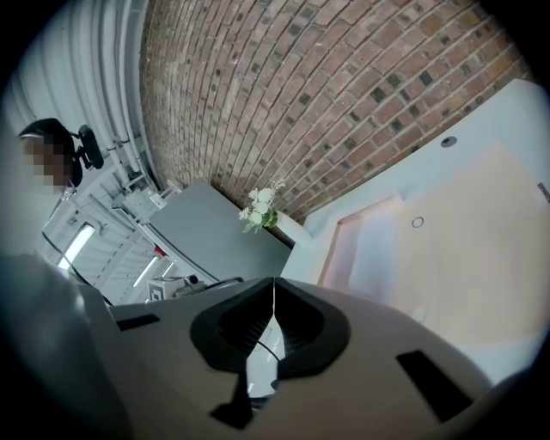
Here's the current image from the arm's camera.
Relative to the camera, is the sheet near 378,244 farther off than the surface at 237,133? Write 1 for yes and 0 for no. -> 0
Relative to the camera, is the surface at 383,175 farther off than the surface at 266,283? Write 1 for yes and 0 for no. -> 1
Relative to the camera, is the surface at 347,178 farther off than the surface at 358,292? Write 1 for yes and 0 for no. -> 1
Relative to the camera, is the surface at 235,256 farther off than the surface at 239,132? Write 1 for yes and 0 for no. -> 1
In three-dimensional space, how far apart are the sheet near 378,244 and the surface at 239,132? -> 0.739 metres.
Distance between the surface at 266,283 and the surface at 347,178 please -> 0.578 metres.
